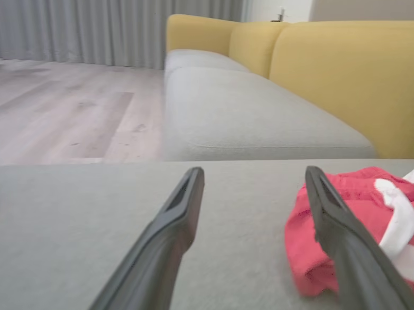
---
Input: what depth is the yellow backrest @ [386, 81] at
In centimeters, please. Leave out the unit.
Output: 67.4
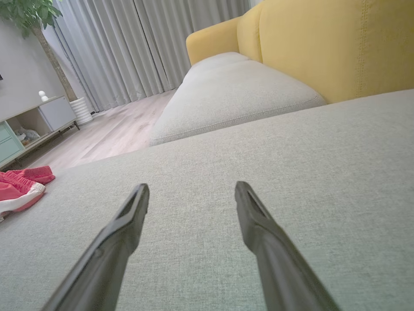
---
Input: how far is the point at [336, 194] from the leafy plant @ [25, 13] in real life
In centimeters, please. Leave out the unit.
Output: 374.2
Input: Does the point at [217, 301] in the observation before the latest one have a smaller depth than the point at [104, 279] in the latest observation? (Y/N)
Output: N
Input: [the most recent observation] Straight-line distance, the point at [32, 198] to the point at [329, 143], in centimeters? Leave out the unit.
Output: 51.6
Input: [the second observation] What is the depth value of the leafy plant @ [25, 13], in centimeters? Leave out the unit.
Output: 248.2
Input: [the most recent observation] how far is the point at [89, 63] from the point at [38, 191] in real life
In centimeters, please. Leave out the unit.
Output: 397.2
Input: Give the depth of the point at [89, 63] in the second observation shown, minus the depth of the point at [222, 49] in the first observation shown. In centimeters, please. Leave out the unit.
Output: 89.0
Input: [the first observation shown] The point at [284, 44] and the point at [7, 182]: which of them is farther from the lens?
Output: point at [284, 44]
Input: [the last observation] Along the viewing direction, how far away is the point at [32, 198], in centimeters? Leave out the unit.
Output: 37.4
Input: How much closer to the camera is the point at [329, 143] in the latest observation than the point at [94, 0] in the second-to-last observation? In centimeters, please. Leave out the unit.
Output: 290.7
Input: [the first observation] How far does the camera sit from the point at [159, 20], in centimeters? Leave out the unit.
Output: 337.5
